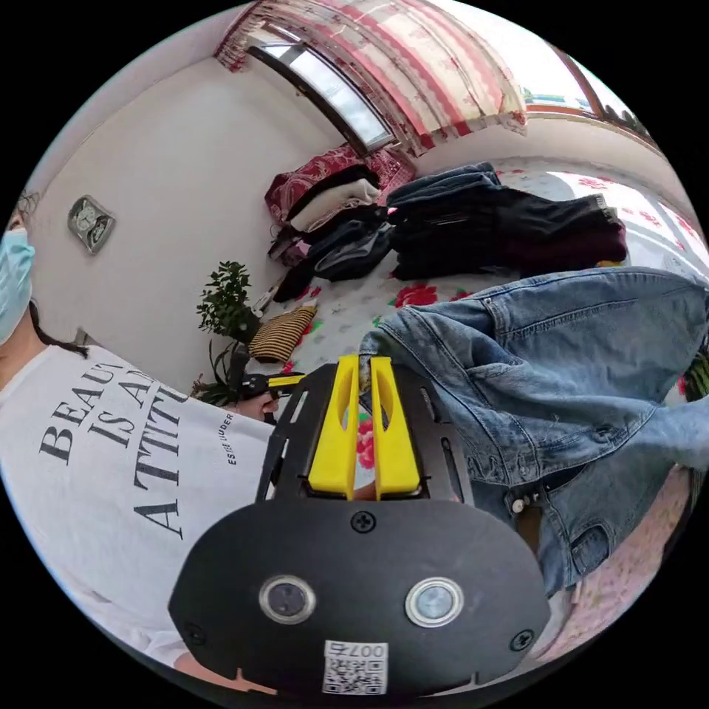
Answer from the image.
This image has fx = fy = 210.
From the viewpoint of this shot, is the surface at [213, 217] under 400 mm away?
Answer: No.
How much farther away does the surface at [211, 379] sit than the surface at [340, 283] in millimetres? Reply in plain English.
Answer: by 392 mm
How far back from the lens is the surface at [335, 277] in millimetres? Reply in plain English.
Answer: It's roughly 866 mm from the lens.
